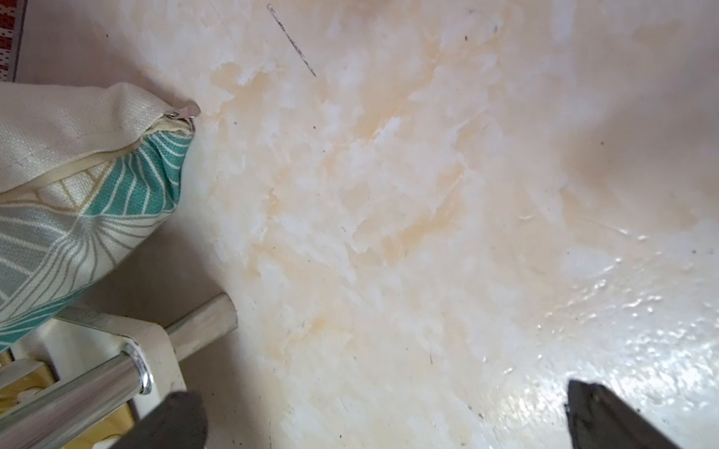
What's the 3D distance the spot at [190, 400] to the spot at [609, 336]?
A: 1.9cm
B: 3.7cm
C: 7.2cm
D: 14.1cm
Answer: D
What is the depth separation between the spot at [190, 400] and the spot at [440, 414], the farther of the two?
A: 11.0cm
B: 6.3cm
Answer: A
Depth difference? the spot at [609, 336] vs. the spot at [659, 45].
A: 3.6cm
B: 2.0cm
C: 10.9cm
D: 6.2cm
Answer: A
